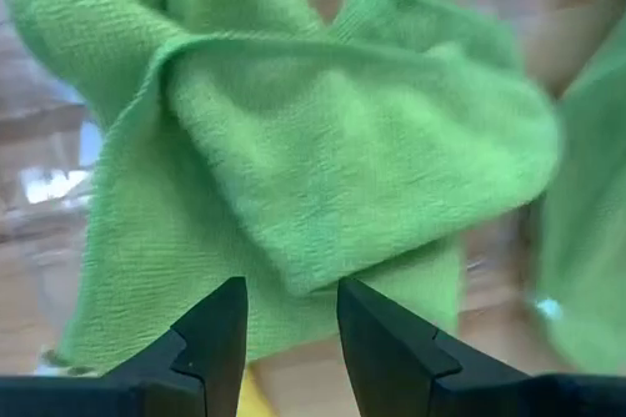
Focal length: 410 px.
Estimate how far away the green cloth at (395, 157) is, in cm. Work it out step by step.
True span ≈ 15.1 cm
Opposite edges: (95, 182), (558, 144)
Span in pixels = √((558 - 95)² + (182 - 144)²) = 465 px
Depth = focal length × true span / span in pixels = 410 × 15.1 / 465 = 13.3 cm
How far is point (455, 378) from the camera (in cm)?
5.9
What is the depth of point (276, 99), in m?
0.126
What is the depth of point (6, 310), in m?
0.193
